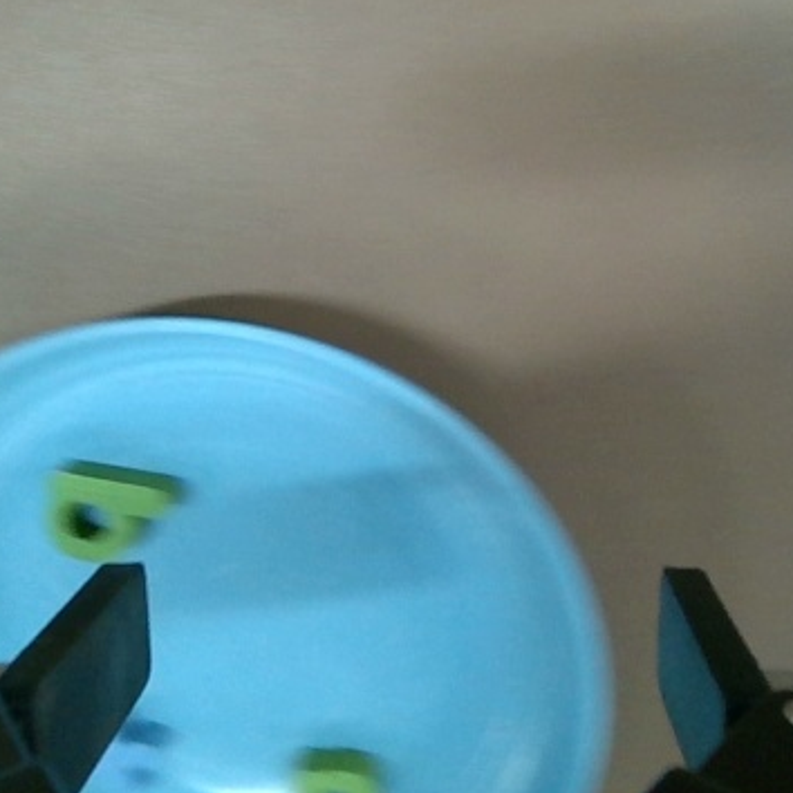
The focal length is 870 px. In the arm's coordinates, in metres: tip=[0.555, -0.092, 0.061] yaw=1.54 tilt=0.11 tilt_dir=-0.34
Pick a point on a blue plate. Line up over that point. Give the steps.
Blue plate: at (368, 585)
Going straight down, the gripper lands at: (424, 485)
Gap right in the image: about -0.016 m
Gap up in the image: about -0.030 m
Image right, in the arm's axes = (cos(yaw), sin(yaw)) = (cos(1.54), sin(1.54)) = (0.031, 1.000)
Image up, in the arm's axes = (-sin(yaw), cos(yaw)) = (-1.000, 0.031)
Move = gap right * image right + gap up * image up = -0.016 * (0.031, 1.000) + (-0.030) * (-1.000, 0.031) = (0.030, -0.017) m
Target = tip + move = (0.555, -0.092) + (0.030, -0.017) = (0.585, -0.109) m
Length of the move = sqrt(0.030^2 + (-0.017)^2) = 0.034 m
Lined up before moving (within 0.02 m)? 0.034 >= 0.02, so no
